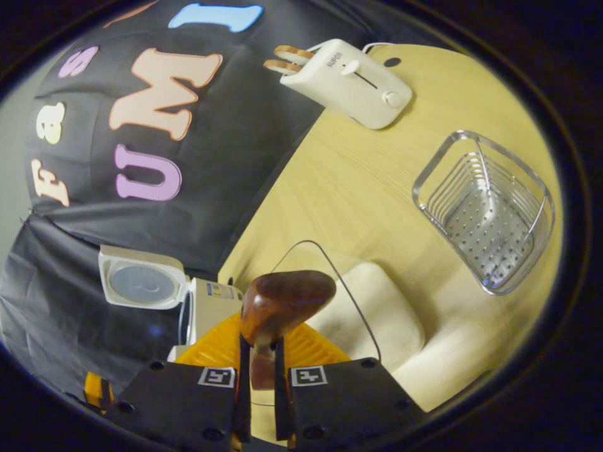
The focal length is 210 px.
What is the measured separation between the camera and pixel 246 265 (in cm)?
61.2

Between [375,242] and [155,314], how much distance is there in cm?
94.8

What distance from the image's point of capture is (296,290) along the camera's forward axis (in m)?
0.073

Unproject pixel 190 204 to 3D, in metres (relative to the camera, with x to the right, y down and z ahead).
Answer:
(-0.444, -0.101, 0.730)

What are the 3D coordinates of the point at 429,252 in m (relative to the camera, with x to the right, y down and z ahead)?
(0.151, 0.032, 0.200)

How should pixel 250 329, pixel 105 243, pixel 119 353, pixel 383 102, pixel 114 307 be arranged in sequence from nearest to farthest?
pixel 250 329 → pixel 383 102 → pixel 119 353 → pixel 114 307 → pixel 105 243

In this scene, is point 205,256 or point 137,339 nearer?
point 137,339

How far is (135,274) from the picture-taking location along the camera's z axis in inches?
14.58

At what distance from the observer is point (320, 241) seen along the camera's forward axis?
371mm

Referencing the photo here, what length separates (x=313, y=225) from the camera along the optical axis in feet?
1.335

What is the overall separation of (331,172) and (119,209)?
0.903 metres

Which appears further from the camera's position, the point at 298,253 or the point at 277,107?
the point at 277,107

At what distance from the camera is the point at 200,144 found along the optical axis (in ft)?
1.918

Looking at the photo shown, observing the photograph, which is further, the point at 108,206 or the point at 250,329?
the point at 108,206

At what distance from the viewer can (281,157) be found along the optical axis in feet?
2.310

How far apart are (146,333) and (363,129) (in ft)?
3.650

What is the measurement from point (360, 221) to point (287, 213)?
23.9cm

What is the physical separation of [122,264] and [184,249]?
1.716 feet

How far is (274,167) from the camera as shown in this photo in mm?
723

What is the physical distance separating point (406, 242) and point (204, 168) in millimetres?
689

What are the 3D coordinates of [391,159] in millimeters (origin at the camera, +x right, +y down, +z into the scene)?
(148, -119, 287)

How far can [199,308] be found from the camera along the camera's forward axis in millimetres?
315

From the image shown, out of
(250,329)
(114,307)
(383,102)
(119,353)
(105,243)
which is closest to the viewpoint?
(250,329)
